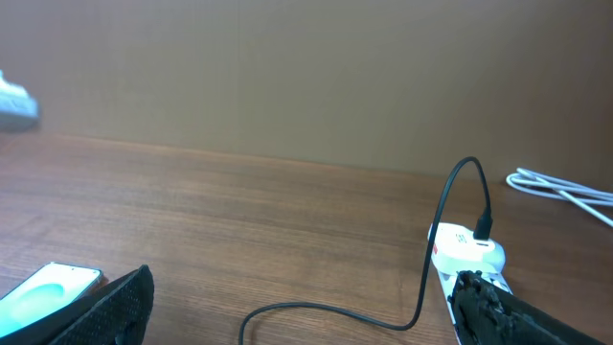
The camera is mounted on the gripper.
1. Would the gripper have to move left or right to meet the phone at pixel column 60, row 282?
left
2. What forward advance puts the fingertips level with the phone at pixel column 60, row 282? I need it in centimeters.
16.6 centimeters
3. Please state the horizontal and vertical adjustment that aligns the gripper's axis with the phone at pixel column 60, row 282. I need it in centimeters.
left by 24.9 centimeters, down by 16.3 centimeters
